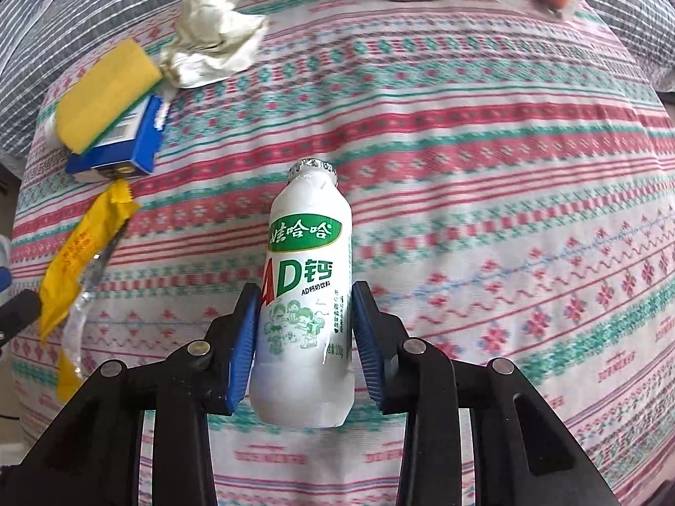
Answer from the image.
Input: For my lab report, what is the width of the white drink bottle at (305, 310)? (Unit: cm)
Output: 3.3cm wide.
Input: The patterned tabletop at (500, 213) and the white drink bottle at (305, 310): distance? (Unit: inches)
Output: 4.6in or so.
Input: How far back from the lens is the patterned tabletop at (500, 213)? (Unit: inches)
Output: 5.4in from the camera.
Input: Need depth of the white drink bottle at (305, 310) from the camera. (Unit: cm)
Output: Somewhere near 9.6cm.
